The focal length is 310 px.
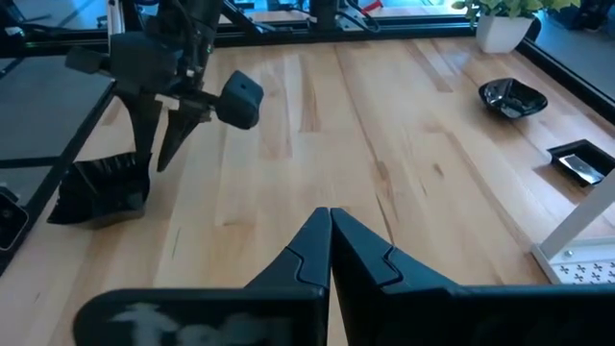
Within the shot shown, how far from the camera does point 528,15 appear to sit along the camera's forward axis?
518 millimetres

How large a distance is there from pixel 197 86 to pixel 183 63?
39 millimetres

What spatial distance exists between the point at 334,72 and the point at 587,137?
370mm

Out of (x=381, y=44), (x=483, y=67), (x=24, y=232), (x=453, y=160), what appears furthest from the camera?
(x=381, y=44)

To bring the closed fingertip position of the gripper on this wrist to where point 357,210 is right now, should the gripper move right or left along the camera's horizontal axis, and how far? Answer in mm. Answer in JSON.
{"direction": "right", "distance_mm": 44}

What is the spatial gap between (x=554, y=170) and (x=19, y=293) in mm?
564

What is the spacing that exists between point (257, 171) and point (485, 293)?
1.136 ft

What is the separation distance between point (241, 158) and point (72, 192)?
17.9 centimetres

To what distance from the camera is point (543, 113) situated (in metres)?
0.451

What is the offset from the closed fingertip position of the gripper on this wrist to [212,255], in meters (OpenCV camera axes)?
(-0.098, 0.060, 0.186)

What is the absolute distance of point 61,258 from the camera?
11.55 inches

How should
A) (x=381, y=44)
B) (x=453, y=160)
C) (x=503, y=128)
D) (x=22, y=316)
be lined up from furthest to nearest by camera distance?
(x=381, y=44) → (x=503, y=128) → (x=453, y=160) → (x=22, y=316)

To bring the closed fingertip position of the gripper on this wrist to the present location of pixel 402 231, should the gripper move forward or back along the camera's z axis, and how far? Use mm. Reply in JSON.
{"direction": "forward", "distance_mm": 203}

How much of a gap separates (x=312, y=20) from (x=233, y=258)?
0.512m

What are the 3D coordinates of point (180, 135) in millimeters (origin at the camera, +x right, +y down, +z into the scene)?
(-133, -38, 330)

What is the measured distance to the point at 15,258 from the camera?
0.293m

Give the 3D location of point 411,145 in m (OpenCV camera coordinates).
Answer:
(0.136, -0.033, 0.404)

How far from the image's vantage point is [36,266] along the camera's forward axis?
0.287 metres

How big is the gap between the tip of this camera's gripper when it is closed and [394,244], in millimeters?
213

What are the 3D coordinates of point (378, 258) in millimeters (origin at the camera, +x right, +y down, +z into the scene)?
(16, 19, 70)

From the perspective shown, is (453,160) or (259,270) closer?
(259,270)

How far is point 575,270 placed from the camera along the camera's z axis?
0.915 ft

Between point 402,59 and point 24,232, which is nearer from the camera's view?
point 24,232

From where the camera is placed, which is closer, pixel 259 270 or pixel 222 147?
pixel 259 270

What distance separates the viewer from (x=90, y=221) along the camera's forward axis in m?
0.313

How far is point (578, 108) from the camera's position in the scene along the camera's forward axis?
459 millimetres

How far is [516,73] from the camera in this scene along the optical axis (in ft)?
1.748
